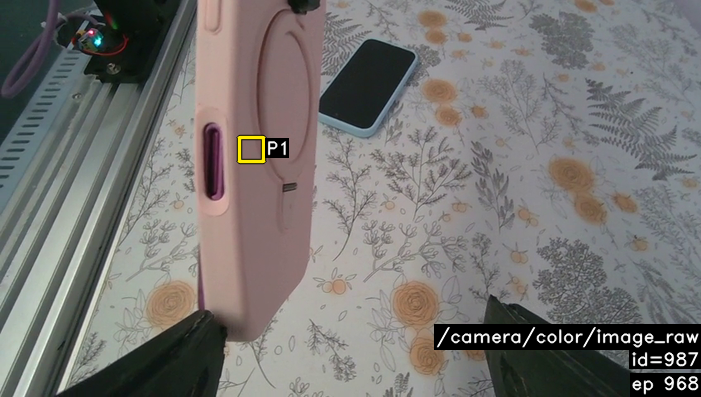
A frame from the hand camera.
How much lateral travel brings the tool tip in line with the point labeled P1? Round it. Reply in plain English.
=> Approximately 1 in to the left.
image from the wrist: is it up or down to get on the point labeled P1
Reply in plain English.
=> Up, in its own frame.
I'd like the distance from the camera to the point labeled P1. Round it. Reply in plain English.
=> 4 in.
